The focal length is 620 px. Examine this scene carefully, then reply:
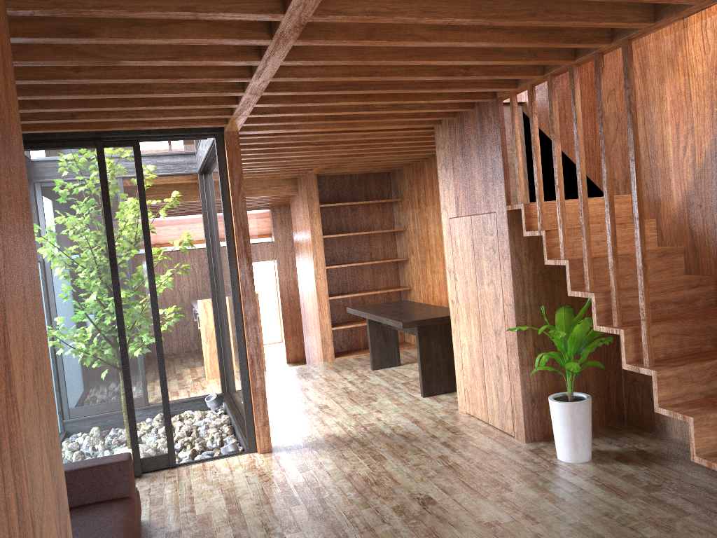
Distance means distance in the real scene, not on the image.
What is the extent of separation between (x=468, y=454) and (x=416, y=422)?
84 cm

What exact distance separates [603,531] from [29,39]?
3.17 metres

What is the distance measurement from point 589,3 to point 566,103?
6.89 ft

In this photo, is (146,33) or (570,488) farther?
(570,488)

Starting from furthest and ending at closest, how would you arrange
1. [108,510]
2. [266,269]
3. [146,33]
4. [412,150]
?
1. [266,269]
2. [412,150]
3. [108,510]
4. [146,33]

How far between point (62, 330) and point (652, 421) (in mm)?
3960

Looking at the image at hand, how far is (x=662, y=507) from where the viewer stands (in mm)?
3086

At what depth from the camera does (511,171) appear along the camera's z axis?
17.1 ft

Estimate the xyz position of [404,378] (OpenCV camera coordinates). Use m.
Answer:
(0.36, 1.08, 6.35)

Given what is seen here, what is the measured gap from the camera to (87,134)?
4.04 metres

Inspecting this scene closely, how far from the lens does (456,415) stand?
4922mm

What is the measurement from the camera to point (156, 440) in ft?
14.1

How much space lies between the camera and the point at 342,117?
4.33 metres

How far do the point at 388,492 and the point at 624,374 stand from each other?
1951 mm

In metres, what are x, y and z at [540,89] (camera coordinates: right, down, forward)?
(1.37, -1.46, 4.95)

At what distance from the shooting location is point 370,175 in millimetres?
8151

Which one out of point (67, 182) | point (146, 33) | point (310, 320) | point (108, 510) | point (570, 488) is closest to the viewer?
point (146, 33)

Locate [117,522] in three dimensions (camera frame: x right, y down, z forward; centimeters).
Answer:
(-112, 112, 278)

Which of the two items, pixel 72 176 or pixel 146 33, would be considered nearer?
pixel 146 33

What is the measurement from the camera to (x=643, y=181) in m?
4.02

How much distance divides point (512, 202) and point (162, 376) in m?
3.08

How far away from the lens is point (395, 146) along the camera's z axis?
587 centimetres

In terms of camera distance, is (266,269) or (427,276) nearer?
(427,276)
